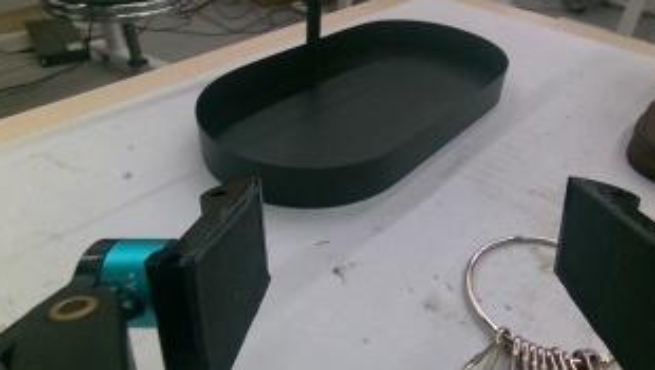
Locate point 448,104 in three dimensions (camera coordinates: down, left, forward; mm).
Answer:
(-69, -106, 390)

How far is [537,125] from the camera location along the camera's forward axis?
0.366 meters

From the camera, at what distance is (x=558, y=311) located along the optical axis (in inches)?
8.50

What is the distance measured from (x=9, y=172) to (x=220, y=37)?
2.019 m

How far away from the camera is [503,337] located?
20.1 centimetres

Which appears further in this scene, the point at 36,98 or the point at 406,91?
the point at 36,98

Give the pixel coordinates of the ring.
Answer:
[495,275]

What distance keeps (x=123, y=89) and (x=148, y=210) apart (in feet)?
0.648

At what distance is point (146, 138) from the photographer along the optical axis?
33.7 cm

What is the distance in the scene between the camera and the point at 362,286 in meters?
0.229

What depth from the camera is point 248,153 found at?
32.0 cm

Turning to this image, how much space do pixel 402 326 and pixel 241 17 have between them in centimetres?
243.4

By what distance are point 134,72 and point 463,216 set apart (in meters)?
1.146

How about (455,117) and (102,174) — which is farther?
(455,117)

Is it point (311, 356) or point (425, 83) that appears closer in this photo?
point (311, 356)

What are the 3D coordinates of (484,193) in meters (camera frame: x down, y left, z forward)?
(0.006, -0.104, 0.292)

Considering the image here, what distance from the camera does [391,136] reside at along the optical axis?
345 millimetres

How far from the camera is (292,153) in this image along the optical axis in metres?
0.322
